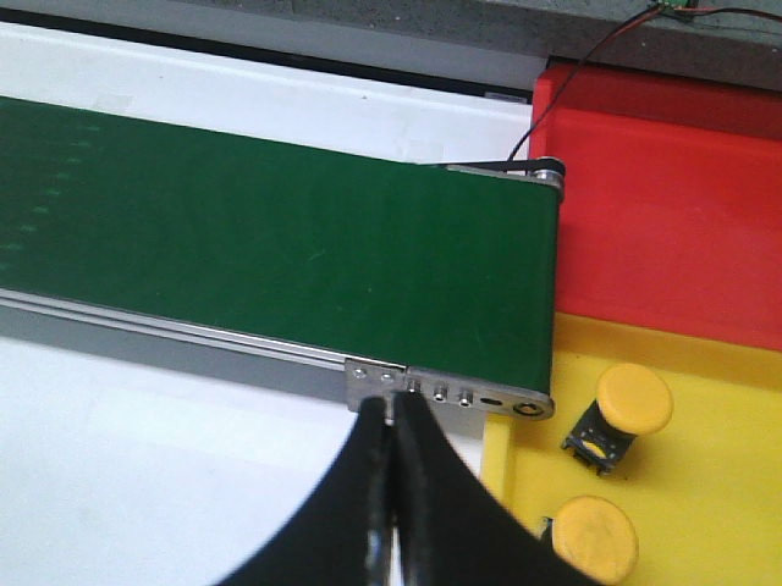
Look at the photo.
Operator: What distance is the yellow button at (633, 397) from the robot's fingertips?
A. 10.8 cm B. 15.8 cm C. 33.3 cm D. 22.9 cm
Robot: D
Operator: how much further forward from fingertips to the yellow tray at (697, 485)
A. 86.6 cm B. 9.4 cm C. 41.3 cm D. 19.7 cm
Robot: D
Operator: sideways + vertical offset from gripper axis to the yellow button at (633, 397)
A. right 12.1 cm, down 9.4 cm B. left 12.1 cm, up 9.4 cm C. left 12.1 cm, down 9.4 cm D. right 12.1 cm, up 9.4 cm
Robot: A
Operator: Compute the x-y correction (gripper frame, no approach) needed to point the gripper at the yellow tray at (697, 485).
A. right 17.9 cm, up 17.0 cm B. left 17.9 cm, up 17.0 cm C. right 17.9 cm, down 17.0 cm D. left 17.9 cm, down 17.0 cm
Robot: C
